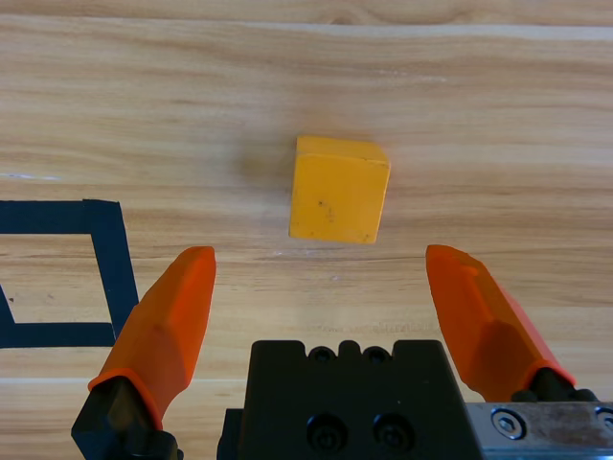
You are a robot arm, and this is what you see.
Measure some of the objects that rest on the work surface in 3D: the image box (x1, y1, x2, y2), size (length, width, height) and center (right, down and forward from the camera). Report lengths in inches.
1. yellow wooden block: [289, 136, 390, 243], [1.6, 1.6, 1.5], [0.5, -0.9, 7.2] in

